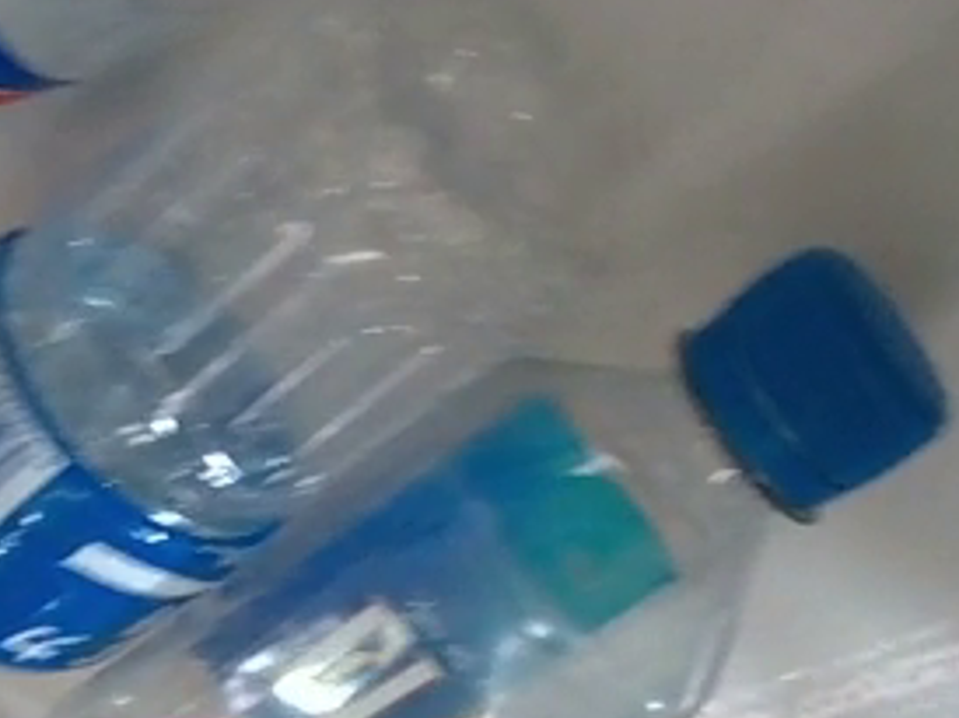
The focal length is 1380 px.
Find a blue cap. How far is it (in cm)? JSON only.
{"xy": [813, 380], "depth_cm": 16.9}
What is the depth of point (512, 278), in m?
0.191
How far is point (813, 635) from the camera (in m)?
0.221
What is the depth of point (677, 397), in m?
0.188
